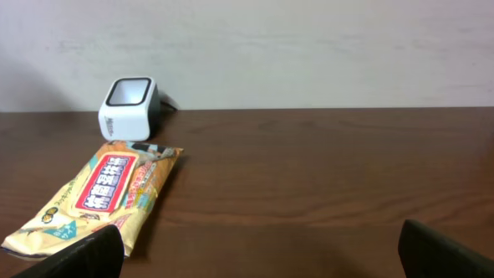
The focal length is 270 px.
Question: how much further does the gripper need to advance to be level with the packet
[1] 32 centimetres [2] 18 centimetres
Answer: 2

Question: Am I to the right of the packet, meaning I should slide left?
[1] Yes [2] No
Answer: 1

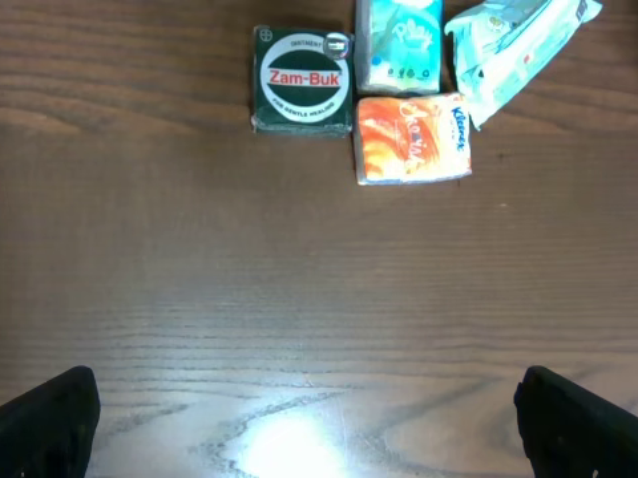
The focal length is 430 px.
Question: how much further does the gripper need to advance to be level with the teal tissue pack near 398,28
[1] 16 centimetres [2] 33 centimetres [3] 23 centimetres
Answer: 3

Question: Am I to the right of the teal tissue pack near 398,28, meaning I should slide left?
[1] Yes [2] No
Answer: 2

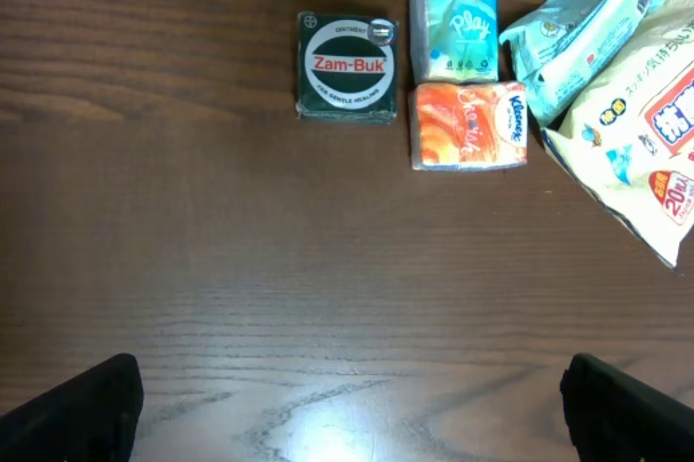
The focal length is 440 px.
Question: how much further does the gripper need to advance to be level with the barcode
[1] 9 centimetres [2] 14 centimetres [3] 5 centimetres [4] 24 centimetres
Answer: 4

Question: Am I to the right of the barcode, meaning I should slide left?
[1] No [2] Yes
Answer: 1

